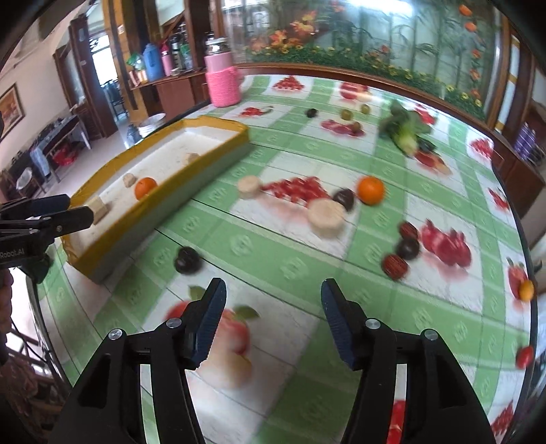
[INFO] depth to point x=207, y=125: 0.33 meters.
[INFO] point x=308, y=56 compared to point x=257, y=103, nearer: Point x=257, y=103.
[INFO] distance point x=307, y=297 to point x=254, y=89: 0.60 meters.
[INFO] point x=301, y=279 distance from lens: 0.18 meters.
